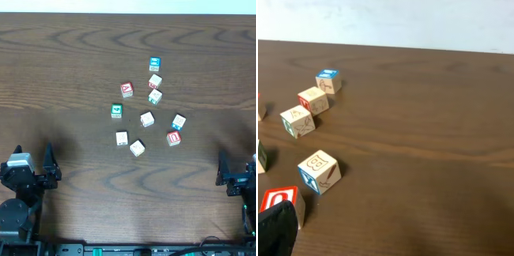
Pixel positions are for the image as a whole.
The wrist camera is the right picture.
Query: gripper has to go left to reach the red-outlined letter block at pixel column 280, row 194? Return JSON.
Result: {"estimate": true}
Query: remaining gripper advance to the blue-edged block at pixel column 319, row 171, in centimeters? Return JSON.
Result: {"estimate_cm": 15.0}
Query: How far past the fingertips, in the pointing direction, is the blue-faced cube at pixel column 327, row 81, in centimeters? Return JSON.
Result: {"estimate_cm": 33.5}
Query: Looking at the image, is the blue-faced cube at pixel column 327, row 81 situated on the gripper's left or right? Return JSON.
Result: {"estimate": "left"}
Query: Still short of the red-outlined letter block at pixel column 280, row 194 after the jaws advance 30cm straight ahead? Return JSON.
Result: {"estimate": false}
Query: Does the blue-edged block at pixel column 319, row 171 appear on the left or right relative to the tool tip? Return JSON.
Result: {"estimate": "left"}
